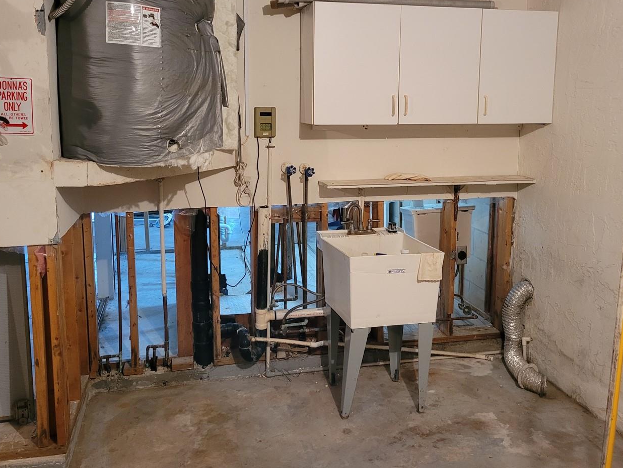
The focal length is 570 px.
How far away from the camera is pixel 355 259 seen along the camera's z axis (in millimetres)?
2750

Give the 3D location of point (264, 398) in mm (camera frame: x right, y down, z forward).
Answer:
(-257, 903, 3208)

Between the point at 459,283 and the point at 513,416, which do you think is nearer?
the point at 513,416

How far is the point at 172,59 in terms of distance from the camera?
7.71 feet

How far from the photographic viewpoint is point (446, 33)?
3038 millimetres

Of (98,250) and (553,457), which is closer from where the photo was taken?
(553,457)

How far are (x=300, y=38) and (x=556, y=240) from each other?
1868mm

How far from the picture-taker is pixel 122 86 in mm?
2292

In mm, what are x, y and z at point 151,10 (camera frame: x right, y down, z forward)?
(-646, -901, 2281)

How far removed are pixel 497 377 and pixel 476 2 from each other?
2171 millimetres

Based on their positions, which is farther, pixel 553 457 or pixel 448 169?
pixel 448 169

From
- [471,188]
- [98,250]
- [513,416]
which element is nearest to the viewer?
[513,416]

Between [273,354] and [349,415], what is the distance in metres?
0.67

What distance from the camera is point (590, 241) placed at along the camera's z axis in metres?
3.04

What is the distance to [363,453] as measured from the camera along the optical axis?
274cm

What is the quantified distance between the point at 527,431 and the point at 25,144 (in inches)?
105

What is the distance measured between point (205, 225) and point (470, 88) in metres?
1.66

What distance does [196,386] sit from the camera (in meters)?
3.34

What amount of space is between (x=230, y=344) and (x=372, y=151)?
4.75ft

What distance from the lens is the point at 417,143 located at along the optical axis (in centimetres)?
347

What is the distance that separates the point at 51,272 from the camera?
241 centimetres

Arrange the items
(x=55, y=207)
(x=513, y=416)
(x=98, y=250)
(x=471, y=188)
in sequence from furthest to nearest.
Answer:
(x=98, y=250) → (x=471, y=188) → (x=513, y=416) → (x=55, y=207)

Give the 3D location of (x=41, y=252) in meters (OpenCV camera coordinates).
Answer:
(-1.12, 0.08, 2.39)
